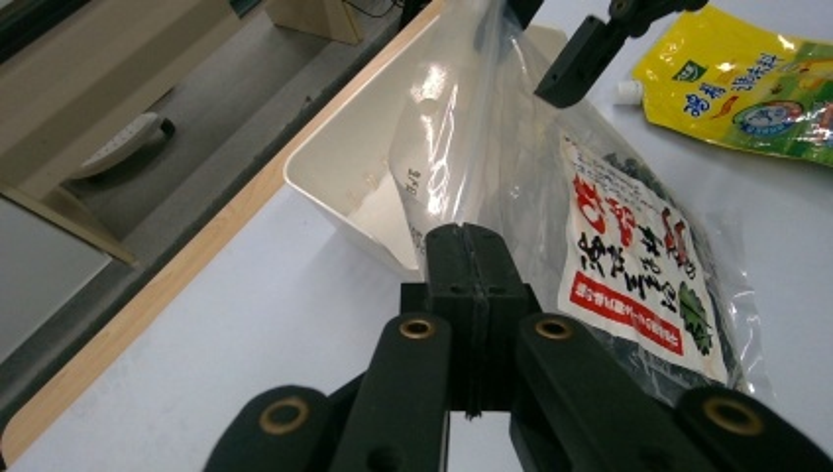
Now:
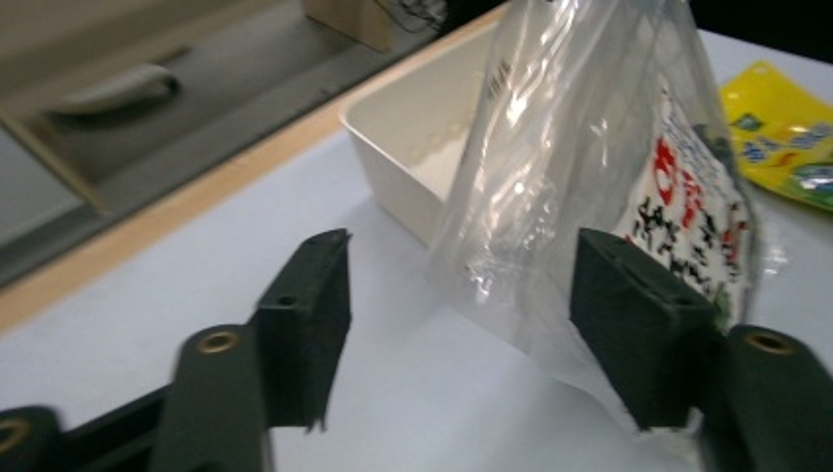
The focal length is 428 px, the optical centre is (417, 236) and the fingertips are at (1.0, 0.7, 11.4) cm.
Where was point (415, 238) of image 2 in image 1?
[382, 265]
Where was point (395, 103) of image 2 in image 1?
[335, 143]
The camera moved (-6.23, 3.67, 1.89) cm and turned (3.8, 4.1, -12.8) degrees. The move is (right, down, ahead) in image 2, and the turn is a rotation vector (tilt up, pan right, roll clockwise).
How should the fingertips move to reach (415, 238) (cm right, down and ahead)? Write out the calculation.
In image 1: (382, 265)
Lens distortion: small
With the camera's turn undone = (382, 265) rotated by (-3.8, -4.1, 12.8) degrees = (342, 282)
Parallax in x = 342 - 415 = -73 px
Pixels from centre = 342 - 417 = -75 px
Depth = (focal length · move right - pixels from centre · move ahead) / parallax = (428 · (-6.23) - (-75) · 1.89) / (-73) = (-2666.44 - (-141.75)) / (-73) = -2524.69 / (-73) = 34.6 cm
Right of the camera = (x - centre x) · depth / focal length = (415 - 417) · 34.6 / 428 = -0.2 cm
Down from the camera = (y - centre y) · depth / focal length = (238 - 236) · 34.6 / 428 = 0.2 cm
From the fingertips = (right, down, depth) - fingertips = (-0.2, 0.2, 34.6) - (1.0, 0.7, 11.4) = (-1.2, -0.5, 23.2) cm
Between the fingers? no
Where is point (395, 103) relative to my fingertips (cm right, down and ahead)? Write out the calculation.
In image 1: (335, 143)
Lens distortion: small
With the camera's turn undone = (335, 143) rotated by (-3.8, -4.1, 12.8) degrees = (324, 152)
Parallax in x = 324 - 395 = -71 px
Pixels from centre = 324 - 417 = -93 px
Depth = (focal length · move right - pixels from centre · move ahead) / parallax = (428 · (-6.23) - (-93) · 1.89) / (-71) = (-2666.44 - (-175.77)) / (-71) = -2490.67 / (-71) = 35.1 cm
Right of the camera = (x - centre x) · depth / focal length = (395 - 417) · 35.1 / 428 = -1.8 cm
Down from the camera = (y - centre y) · depth / focal length = (103 - 236) · 35.1 / 428 = -10.9 cm
From the fingertips = (right, down, depth) - fingertips = (-1.8, -10.9, 35.1) - (1.0, 0.7, 11.4) = (-2.8, -11.6, 23.7) cm
Between the fingers? no
